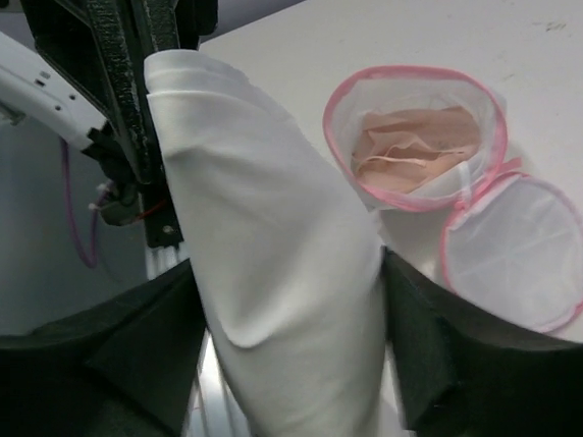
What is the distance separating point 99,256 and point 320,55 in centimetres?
43.8

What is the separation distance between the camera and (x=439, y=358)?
0.257ft

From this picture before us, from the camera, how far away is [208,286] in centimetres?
10.3

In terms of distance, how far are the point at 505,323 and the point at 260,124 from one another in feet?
0.238

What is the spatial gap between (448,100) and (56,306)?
0.554m

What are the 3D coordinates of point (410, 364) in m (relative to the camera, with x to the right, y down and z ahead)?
(0.031, 0.038, 0.103)

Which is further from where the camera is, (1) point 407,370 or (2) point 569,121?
(2) point 569,121

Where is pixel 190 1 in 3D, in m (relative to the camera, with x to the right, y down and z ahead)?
(-0.034, -0.073, 0.134)

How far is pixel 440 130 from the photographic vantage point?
429mm

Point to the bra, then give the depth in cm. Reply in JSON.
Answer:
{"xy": [415, 149], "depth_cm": 43.0}

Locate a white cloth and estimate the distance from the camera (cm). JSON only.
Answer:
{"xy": [263, 220], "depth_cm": 10.3}

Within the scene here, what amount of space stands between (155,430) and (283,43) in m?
0.643

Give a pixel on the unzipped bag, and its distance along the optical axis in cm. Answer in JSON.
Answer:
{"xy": [327, 134], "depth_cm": 39.7}

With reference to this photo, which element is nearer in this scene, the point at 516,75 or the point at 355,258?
the point at 355,258

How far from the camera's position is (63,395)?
0.204 feet

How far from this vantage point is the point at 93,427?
7.2 centimetres

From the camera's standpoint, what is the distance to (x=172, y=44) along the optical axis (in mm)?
93

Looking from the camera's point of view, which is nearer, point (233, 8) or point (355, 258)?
point (355, 258)

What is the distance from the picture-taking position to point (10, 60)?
15.35 inches

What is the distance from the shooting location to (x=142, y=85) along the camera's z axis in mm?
92
